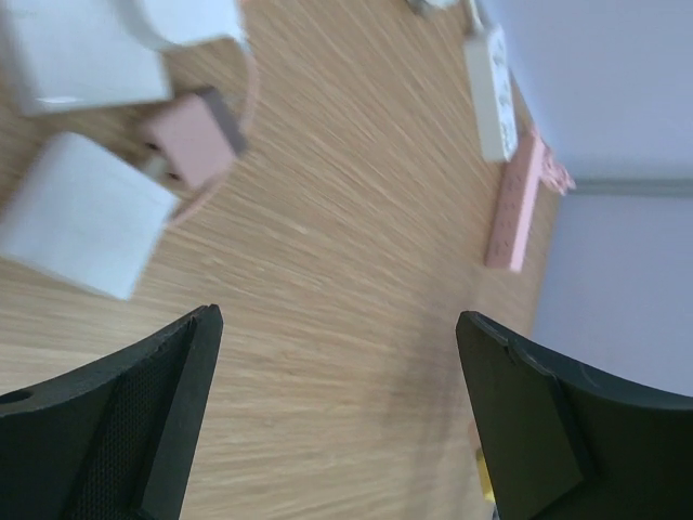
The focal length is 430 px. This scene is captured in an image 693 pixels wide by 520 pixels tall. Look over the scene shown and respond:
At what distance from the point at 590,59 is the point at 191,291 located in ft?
2.00

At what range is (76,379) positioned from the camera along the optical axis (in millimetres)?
83

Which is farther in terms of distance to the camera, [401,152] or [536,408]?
[401,152]

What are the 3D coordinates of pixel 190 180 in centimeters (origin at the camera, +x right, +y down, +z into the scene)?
(-8.1, -4.2, 21.9)

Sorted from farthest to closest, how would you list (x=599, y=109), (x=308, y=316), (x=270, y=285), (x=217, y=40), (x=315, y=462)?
(x=599, y=109), (x=315, y=462), (x=308, y=316), (x=270, y=285), (x=217, y=40)

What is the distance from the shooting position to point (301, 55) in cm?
29.9

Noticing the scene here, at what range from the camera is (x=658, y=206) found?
837 millimetres

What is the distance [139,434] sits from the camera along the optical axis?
3.49 inches

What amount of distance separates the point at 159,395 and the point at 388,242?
13.02 inches

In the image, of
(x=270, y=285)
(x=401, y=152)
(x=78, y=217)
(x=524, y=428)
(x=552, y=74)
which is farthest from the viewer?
(x=552, y=74)

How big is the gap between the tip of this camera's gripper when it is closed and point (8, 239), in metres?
0.13

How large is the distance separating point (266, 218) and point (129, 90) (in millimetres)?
123

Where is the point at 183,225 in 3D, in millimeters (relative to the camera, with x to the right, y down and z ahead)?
(-95, -21, 245)

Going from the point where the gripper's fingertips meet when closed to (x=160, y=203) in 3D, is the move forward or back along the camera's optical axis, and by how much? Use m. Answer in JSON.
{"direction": "forward", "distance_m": 0.052}

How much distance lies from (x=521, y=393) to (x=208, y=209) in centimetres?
21.2

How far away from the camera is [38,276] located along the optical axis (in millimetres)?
192

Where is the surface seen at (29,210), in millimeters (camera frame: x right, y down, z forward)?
(-122, -20, 161)

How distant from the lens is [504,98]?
520 mm

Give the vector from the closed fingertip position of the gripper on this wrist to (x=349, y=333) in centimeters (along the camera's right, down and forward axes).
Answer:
(0.5, 4.5, 23.4)

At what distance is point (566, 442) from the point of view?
0.253 ft

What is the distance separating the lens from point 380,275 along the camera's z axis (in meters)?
0.41

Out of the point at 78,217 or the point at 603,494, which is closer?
the point at 603,494

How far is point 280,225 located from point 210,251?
60 millimetres

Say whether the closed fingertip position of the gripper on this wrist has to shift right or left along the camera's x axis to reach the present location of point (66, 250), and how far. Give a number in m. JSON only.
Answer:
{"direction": "left", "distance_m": 0.110}

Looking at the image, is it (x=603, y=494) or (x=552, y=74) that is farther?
(x=552, y=74)

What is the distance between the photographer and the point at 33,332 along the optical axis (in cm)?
19.4

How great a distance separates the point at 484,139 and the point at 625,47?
0.21 metres
